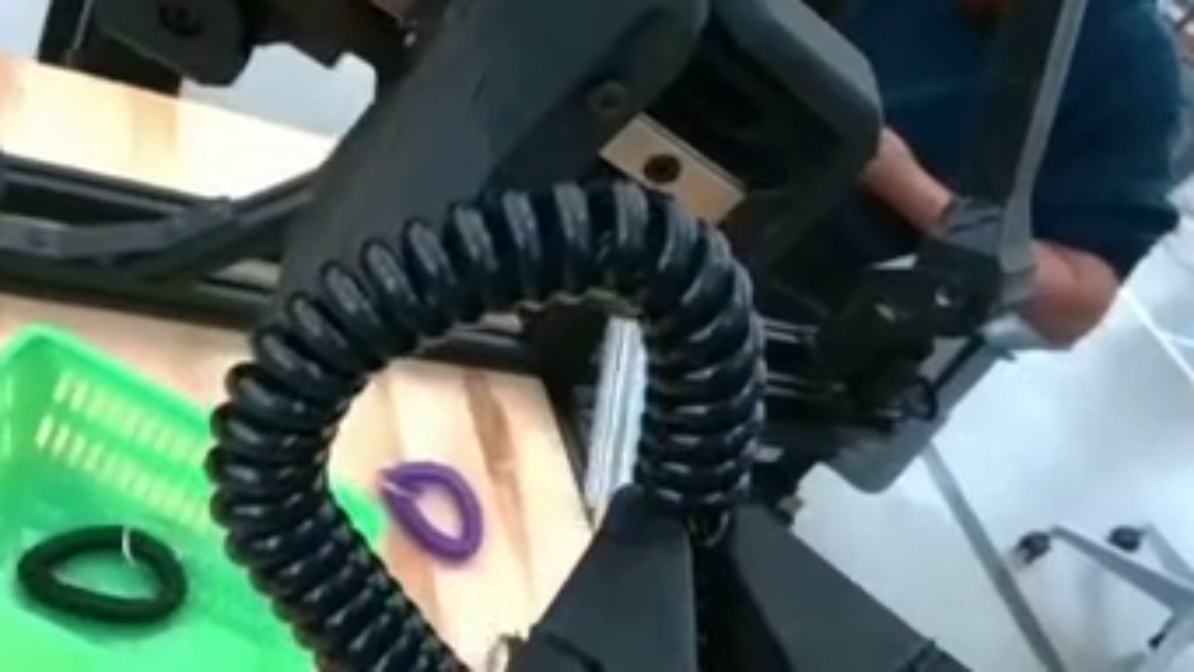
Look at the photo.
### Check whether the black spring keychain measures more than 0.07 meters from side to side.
No

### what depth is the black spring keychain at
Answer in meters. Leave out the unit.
0.410

